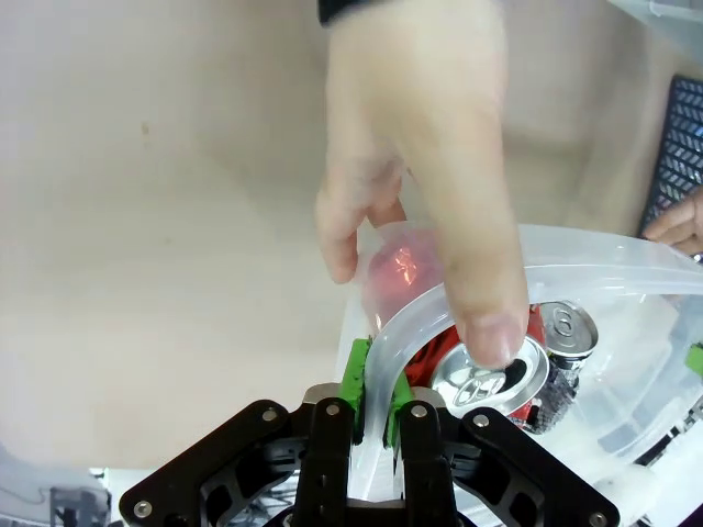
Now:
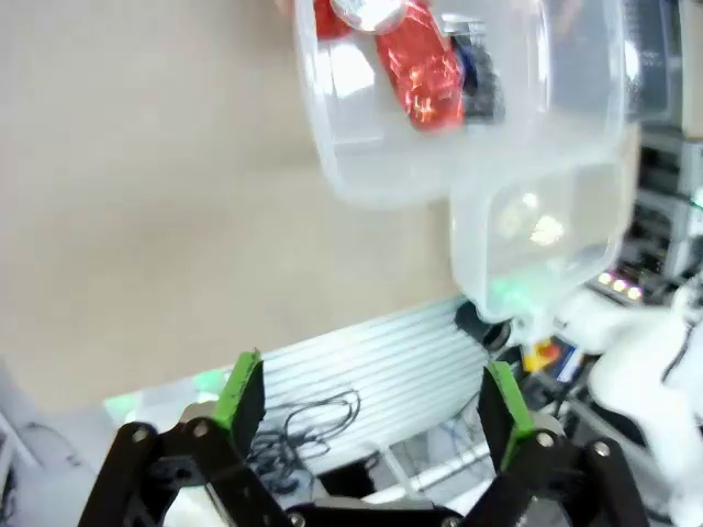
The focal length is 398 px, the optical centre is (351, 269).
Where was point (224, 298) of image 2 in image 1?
[213, 423]
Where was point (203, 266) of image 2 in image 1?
[194, 397]
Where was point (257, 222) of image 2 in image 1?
[260, 369]
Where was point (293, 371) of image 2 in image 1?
hidden
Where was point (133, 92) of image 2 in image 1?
[120, 210]
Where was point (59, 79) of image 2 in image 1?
[26, 170]
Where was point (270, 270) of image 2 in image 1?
hidden
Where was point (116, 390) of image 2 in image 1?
[94, 463]
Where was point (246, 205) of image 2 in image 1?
[250, 354]
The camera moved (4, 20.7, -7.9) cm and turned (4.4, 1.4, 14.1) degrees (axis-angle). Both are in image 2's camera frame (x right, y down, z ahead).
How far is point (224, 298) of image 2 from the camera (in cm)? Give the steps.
Match in image 1: (213, 423)
Lens distortion: too large to triangulate
Depth by eye ≈ 47.5 cm
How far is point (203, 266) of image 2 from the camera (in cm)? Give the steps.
Match in image 1: (194, 397)
Lens distortion: too large to triangulate
Depth by eye ≈ 45.0 cm
